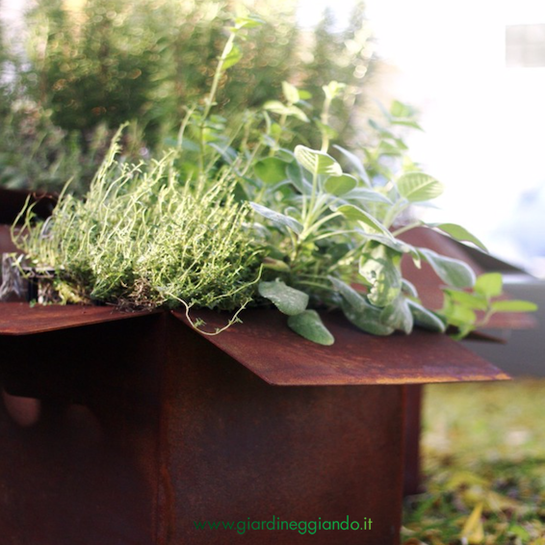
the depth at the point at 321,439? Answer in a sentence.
The estimated depth of the point at 321,439 from the camera is 93.5cm.
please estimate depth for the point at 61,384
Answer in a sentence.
The point at 61,384 has a depth from the camera of 89.7cm.
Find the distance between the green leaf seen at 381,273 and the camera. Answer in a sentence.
Relative to the camera, the green leaf seen at 381,273 sits at a depth of 91.1cm.
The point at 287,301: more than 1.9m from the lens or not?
no
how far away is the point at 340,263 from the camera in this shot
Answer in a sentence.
The distance from the camera to the point at 340,263 is 99.3cm.
